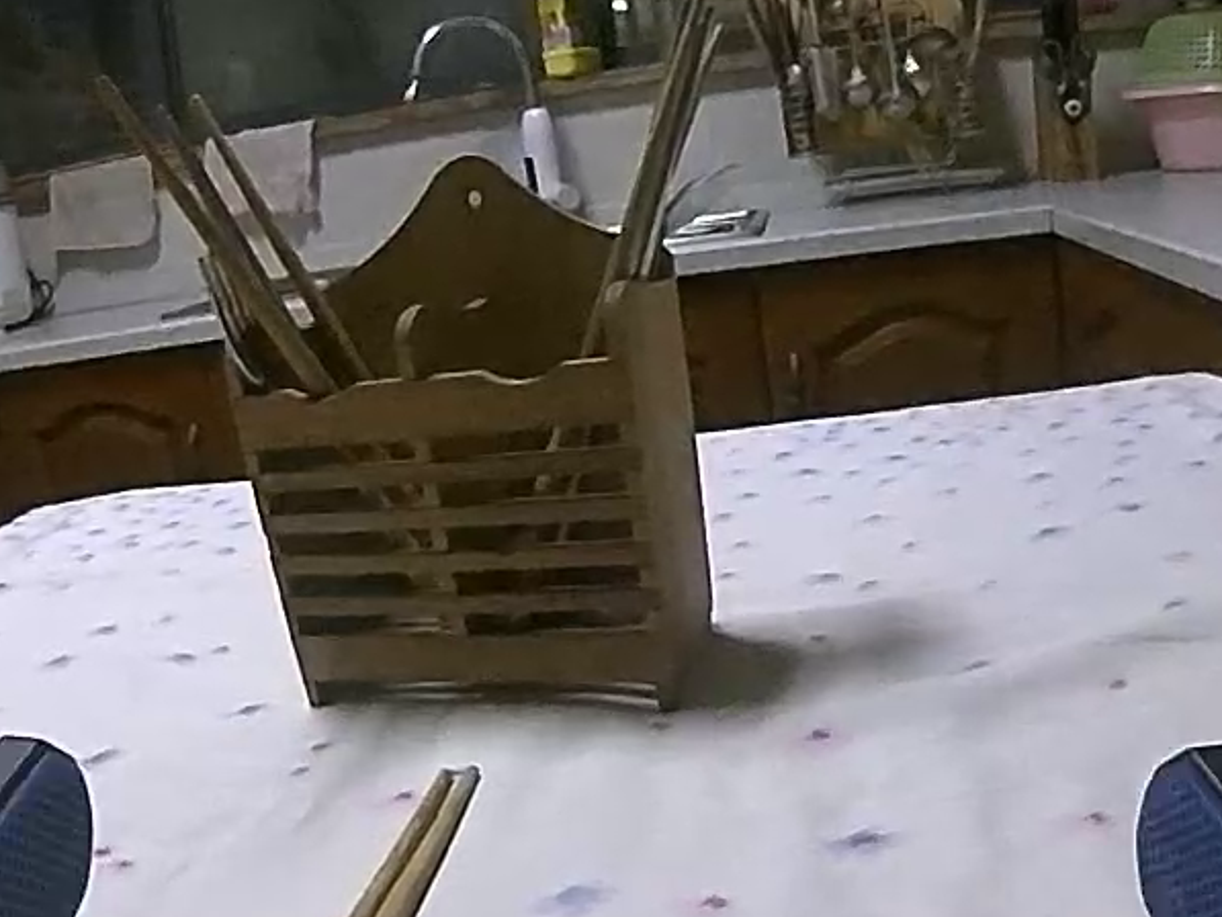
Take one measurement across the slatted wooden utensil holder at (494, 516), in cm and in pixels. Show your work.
Real span: about 18.8 cm
Opposite edges: (437, 175), (494, 690)
Apparent span = sqrt((494 - 437)^2 + (690 - 175)^2) = 518 px
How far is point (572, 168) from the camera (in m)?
1.998
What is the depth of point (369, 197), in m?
2.082
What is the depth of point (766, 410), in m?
1.497
